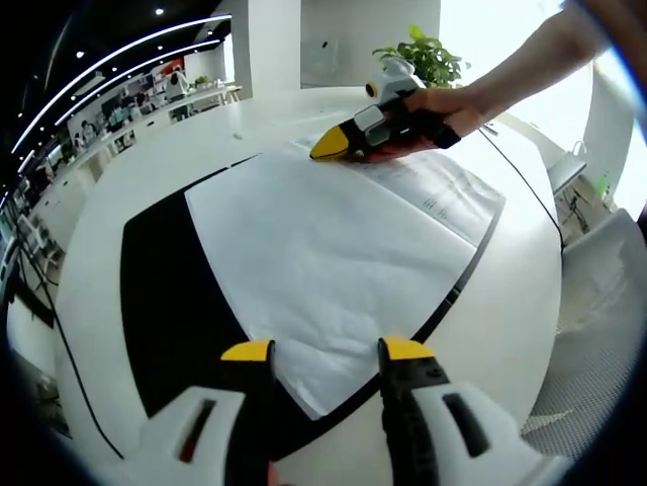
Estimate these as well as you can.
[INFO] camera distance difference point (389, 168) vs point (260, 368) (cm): 17.7
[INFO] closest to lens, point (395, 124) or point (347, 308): point (347, 308)
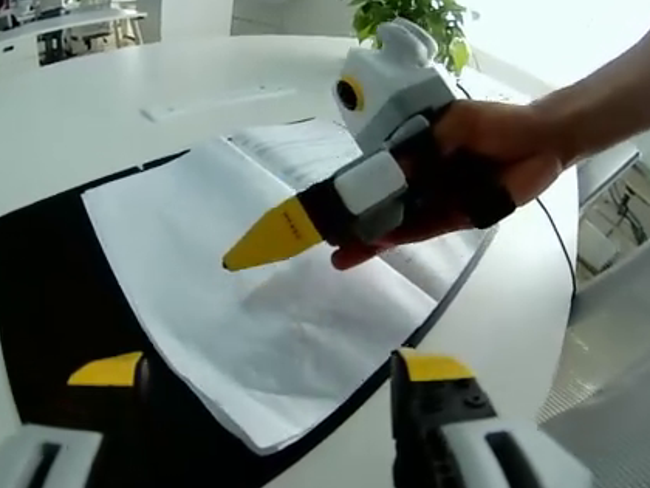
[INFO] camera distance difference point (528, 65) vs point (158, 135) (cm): 140.6
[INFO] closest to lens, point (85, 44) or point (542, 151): point (542, 151)
